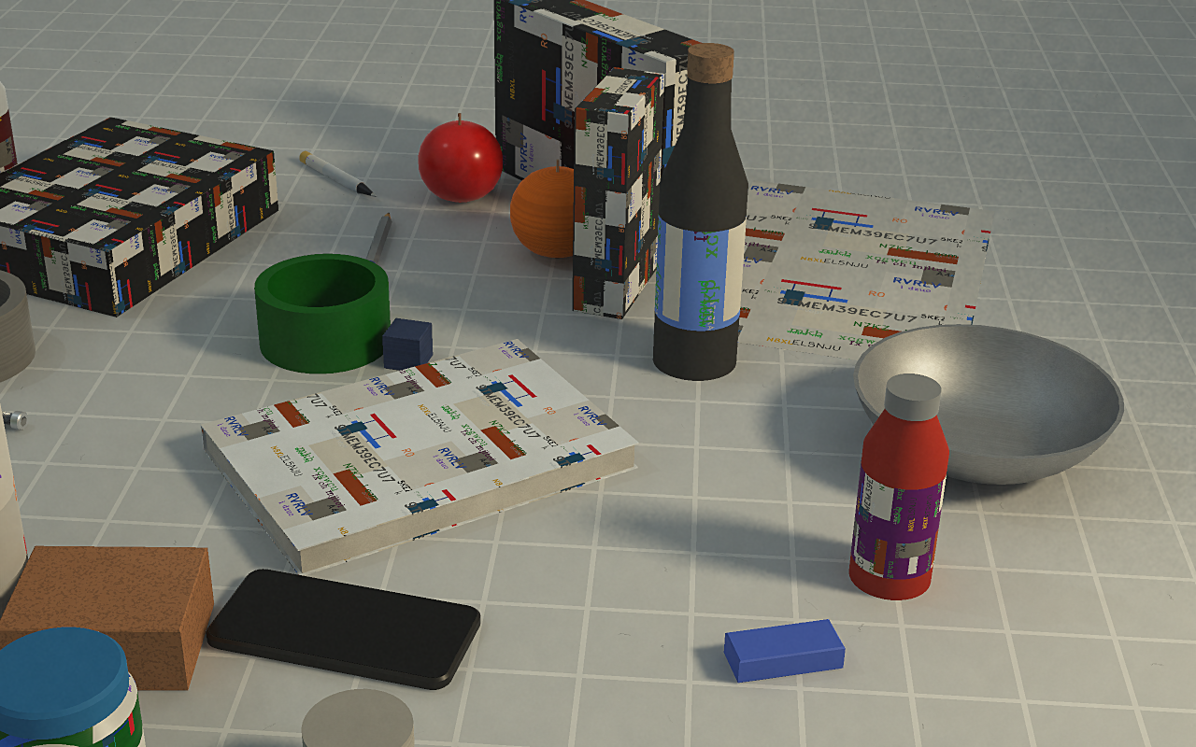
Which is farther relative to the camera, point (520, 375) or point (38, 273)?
point (38, 273)

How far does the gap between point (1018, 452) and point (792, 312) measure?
0.777ft

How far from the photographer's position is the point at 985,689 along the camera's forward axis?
91.5 centimetres

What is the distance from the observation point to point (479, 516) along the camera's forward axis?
1046mm

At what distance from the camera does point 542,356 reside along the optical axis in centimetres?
122.4

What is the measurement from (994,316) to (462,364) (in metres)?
0.412

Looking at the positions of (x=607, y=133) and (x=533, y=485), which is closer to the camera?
(x=533, y=485)

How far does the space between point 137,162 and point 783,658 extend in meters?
0.736

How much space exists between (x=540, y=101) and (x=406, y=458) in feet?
1.551

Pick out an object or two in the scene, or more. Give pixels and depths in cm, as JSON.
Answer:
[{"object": "block", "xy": [784, 651], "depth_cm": 91.6}, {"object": "bowl", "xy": [1000, 398], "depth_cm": 116.3}]

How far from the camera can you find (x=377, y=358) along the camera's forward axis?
121.6cm

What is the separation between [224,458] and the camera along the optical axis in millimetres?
1075

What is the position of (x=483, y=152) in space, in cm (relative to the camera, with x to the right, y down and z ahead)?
(-9.5, -18.4, 141.8)

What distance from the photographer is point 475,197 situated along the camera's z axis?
4.713 feet

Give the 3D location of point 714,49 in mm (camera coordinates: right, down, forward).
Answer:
(76, -211, 1109)

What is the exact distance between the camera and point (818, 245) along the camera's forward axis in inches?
54.84

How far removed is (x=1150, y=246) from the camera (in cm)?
140.4

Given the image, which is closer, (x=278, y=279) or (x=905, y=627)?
(x=905, y=627)
